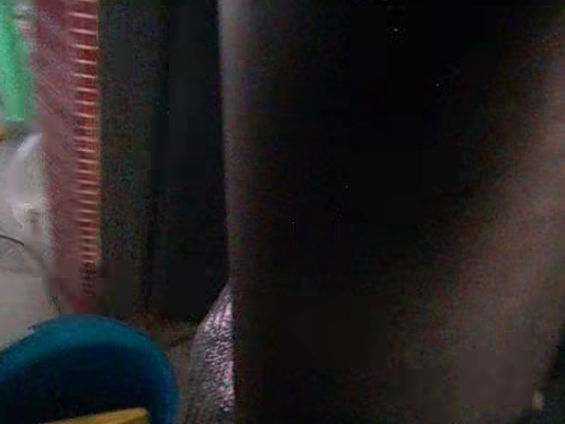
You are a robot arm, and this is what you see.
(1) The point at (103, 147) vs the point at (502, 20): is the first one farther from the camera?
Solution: Yep.
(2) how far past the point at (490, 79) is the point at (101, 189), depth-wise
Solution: 0.639 m.
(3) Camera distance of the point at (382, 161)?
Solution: 0.047 m.
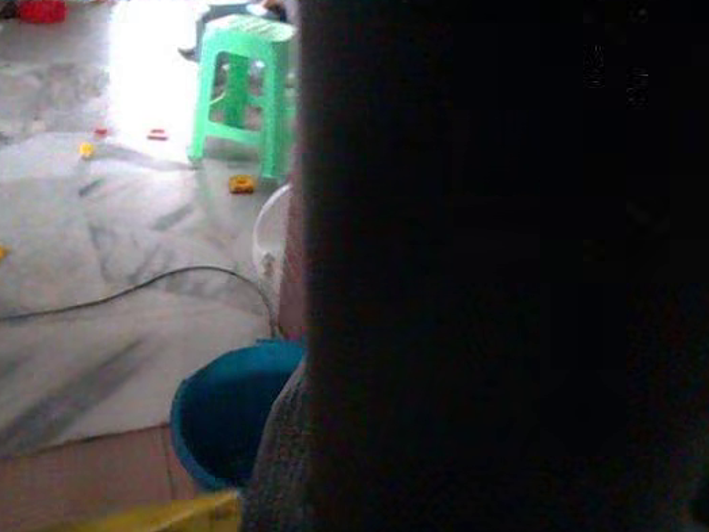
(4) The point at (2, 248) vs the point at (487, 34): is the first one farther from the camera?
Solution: Yep.
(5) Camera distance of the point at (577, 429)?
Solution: 0.057 m.
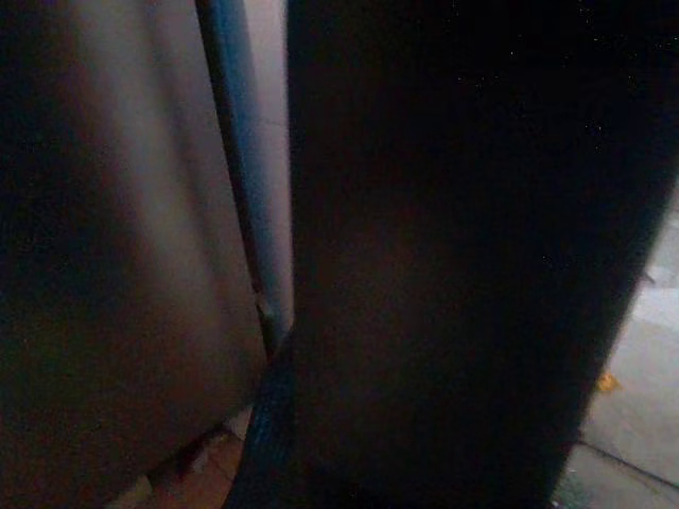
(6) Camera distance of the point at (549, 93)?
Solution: 0.048 m.
